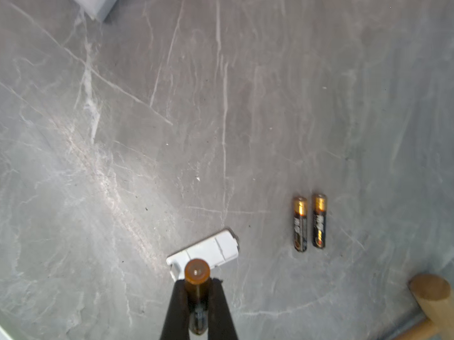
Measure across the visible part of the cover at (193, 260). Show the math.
True span ≈ 6.3 cm
Endpoints: (169, 272), (236, 240)
Span in the image = √((236 - 169)² + (272 - 240)²) = 74 px
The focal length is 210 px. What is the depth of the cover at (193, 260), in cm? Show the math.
Depth = focal length · true span / span in the image = 210 · 6.3 / 74 = 17.9 cm
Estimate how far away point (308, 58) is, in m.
0.17
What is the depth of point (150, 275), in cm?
18.5
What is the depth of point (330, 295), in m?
0.20
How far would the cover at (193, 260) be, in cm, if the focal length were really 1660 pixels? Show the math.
Depth = focal length · true span / span in the image = 1660 · 6.3 / 74 = 141.3 cm
